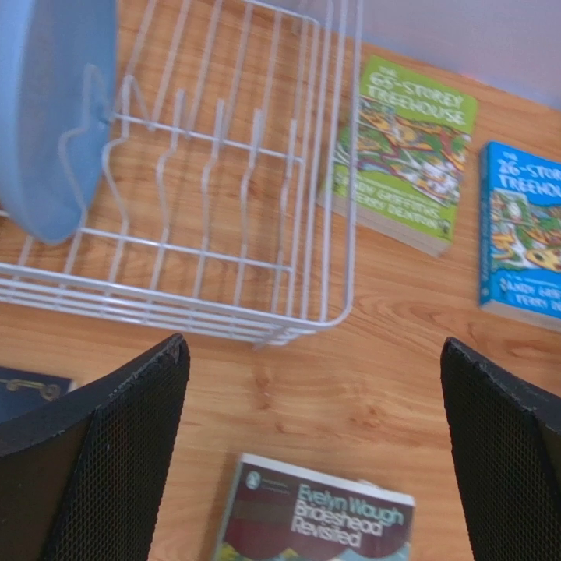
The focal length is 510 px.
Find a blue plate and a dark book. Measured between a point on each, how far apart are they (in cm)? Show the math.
Blue plate: at (61, 51), depth ≈ 30.1 cm
Dark book: at (307, 515), depth ≈ 33.9 cm
Difference in the image plane ≈ 32.9 cm
Depth difference = 33.9 - 30.1 = 3.8 cm
Total distance = sqrt(difference in the image plane^2 + depth difference^2) = sqrt(32.9^2 + 3.8^2) = 33.1 cm
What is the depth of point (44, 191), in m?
0.295
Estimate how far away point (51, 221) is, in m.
0.313
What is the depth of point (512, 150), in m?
0.554
